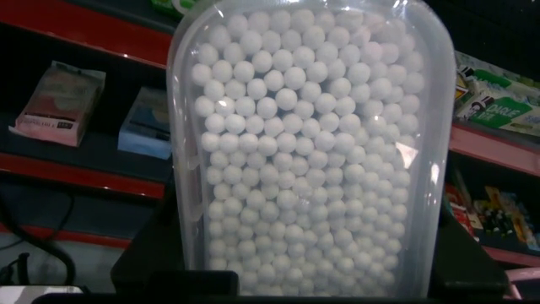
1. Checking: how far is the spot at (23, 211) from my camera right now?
Approximately 84.1 cm.
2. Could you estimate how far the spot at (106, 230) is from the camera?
Approximately 89.4 cm.
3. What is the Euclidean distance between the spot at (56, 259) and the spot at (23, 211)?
Approximately 18.4 cm.
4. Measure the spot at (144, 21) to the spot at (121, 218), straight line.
Approximately 79.8 cm.
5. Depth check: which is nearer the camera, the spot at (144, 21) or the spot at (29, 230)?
The spot at (144, 21).
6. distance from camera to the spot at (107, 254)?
Approximately 93.3 cm.
